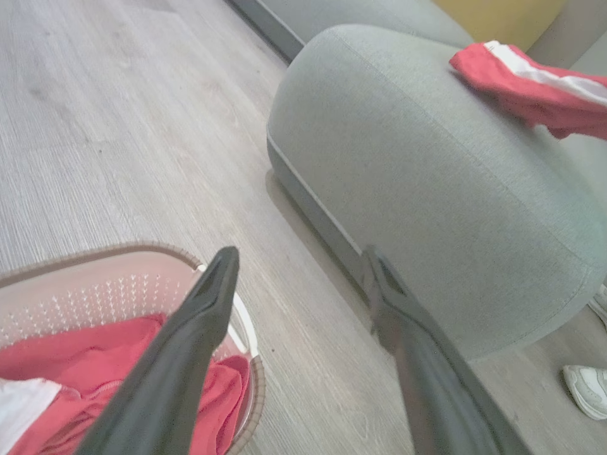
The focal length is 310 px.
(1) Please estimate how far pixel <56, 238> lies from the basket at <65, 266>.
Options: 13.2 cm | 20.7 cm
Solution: 20.7 cm
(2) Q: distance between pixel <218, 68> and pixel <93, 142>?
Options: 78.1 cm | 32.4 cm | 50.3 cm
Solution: 50.3 cm
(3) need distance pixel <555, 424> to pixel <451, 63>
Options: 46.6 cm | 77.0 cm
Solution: 77.0 cm
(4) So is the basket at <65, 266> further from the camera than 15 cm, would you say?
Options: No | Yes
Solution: Yes
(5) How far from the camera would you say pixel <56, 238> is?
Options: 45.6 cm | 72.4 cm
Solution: 45.6 cm
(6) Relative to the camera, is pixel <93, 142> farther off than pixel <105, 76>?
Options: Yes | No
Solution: No
